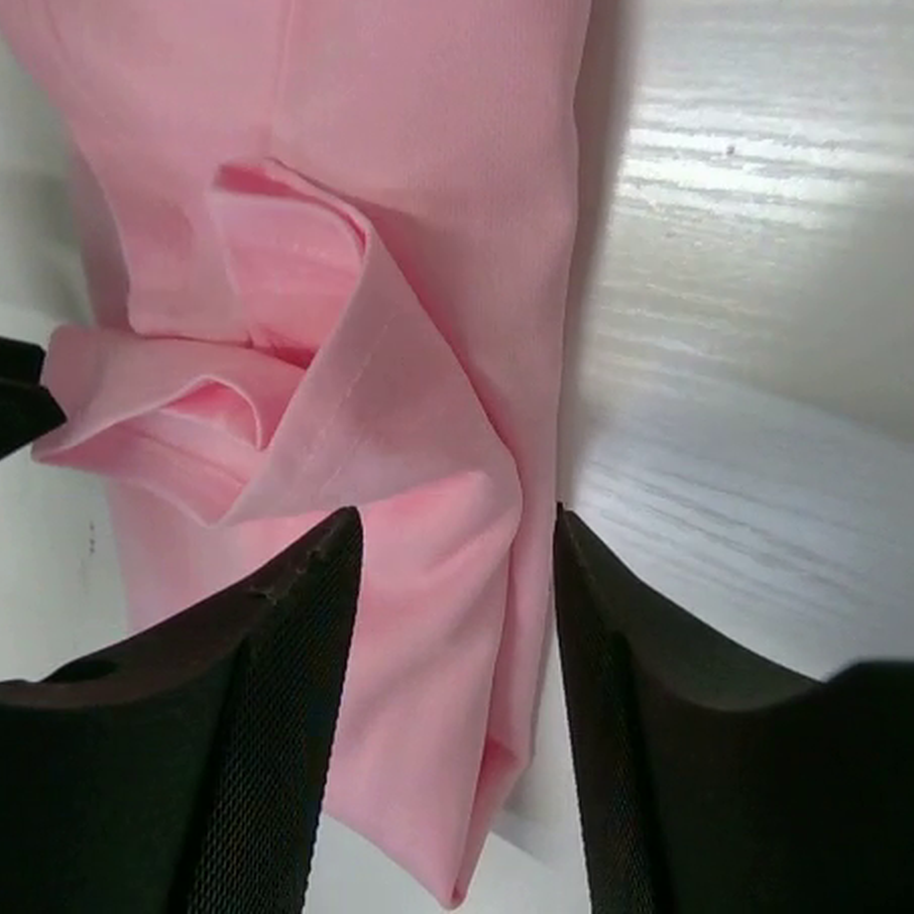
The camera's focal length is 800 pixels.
forward distance from the fingertips along the tool axis to the pink cloth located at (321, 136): 8.7 centimeters.
sideways offset of the pink cloth from fingertips: 3.3 centimeters to the left.
